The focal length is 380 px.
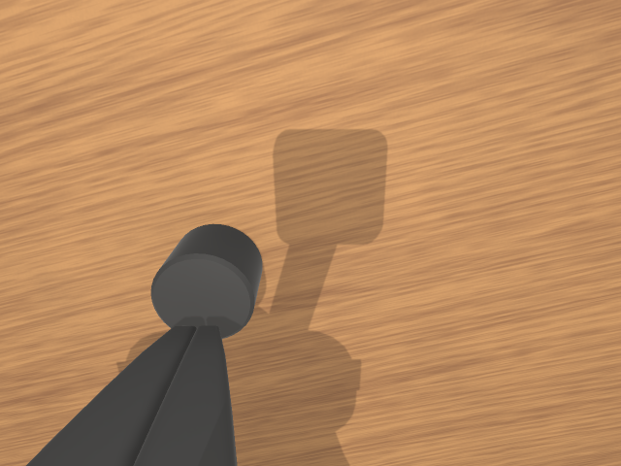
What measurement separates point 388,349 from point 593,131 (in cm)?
10.2

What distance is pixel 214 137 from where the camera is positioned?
0.12 metres

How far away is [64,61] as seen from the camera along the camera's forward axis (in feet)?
0.35

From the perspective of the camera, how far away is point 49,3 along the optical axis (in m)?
0.10

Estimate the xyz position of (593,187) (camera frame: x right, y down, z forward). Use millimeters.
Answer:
(94, -15, 125)

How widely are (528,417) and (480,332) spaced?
0.182 ft

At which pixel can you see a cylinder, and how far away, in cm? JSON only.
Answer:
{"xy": [209, 280], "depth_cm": 11.0}

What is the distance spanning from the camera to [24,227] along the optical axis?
0.13m

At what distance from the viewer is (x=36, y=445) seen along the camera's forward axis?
0.564 feet

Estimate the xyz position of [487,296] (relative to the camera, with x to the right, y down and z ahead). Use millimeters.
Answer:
(66, 24, 142)

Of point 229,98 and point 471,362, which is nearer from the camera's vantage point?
point 229,98

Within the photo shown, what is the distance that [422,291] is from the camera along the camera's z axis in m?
0.14

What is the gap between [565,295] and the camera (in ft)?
0.47

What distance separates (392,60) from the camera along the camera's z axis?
0.11m

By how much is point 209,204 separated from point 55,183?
0.05m

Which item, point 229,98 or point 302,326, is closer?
point 229,98

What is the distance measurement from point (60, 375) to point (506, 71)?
19.7 cm
